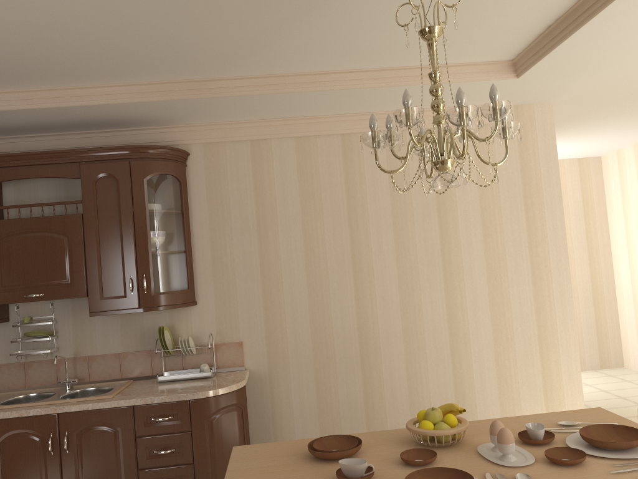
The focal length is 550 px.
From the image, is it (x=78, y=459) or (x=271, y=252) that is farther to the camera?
(x=271, y=252)

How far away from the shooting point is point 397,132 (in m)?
1.80

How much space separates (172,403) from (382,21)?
2.28m

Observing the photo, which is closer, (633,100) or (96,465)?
(96,465)

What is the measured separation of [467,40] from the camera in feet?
9.63

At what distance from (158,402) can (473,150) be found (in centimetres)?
262

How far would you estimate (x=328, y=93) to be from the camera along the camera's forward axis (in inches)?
130

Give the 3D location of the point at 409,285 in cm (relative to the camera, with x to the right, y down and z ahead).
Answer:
(62, 32, 380)

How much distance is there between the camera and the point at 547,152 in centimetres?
391

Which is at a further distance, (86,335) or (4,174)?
(86,335)

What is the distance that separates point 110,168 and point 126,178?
11cm

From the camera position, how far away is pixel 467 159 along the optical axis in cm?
387

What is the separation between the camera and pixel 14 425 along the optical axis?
9.84 feet

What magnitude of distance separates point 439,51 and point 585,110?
1.83 m

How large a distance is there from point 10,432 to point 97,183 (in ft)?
4.85

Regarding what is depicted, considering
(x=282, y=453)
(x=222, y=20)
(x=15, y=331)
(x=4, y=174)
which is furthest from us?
(x=15, y=331)

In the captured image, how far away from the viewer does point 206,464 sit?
307 cm

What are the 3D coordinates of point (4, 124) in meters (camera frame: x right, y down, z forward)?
(-1.92, -0.70, 3.37)

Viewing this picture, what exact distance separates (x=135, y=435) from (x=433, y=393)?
193cm

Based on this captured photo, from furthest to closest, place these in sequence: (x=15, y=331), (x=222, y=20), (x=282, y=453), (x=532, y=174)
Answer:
(x=532, y=174) > (x=15, y=331) > (x=222, y=20) > (x=282, y=453)

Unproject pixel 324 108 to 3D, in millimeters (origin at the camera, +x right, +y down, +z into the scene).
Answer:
(39, -855, 3603)

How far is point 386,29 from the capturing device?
270 cm

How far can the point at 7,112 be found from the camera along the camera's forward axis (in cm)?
315
